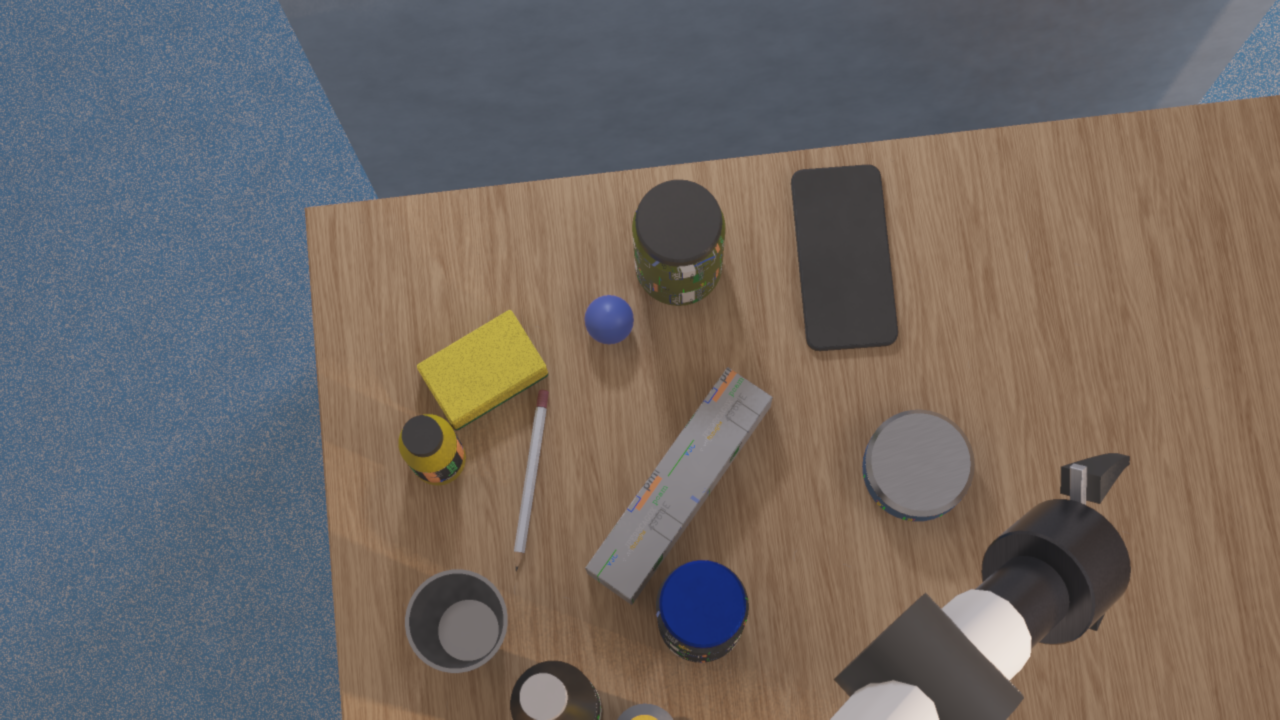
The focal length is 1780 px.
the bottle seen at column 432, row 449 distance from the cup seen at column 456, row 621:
0.15 meters
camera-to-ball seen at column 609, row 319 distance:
1.41 meters
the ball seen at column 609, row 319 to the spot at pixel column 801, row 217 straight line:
0.19 meters
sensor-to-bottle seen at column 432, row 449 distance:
1.33 meters
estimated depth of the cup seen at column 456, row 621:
1.40 meters
